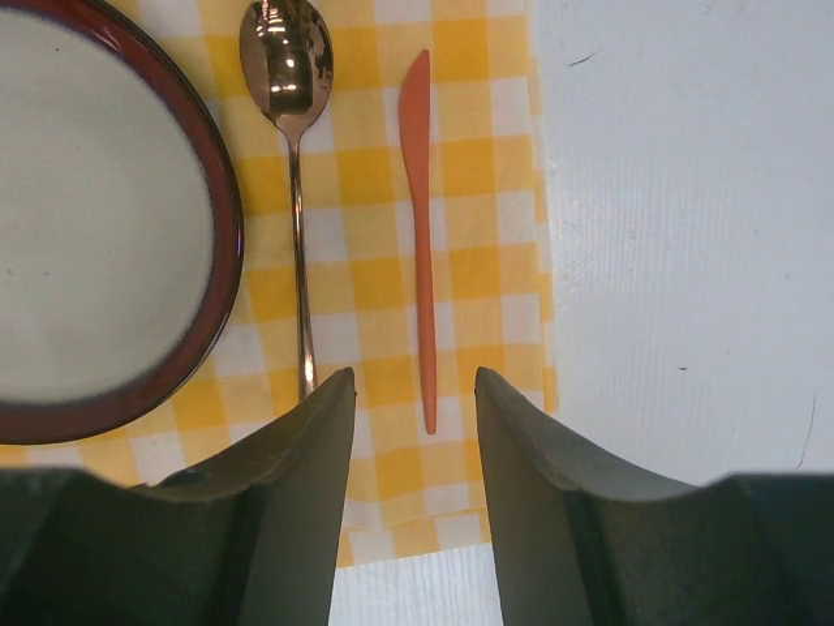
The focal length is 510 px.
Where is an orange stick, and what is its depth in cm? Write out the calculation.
Position in the image: (415, 97)
Endpoints: (413, 63), (421, 389)
Apparent size = √((421 − 413)² + (389 − 63)²) = 326 px
True size ≈ 15.7 cm
Distance = focal length × true size / apparent size = 510 × 15.7 / 326 = 24.6 cm
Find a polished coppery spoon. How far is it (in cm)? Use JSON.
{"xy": [284, 38], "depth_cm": 20.0}
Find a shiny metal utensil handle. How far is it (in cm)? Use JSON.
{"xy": [308, 365], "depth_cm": 25.7}
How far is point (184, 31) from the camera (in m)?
0.215
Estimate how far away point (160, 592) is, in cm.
4.7
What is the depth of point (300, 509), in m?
0.084
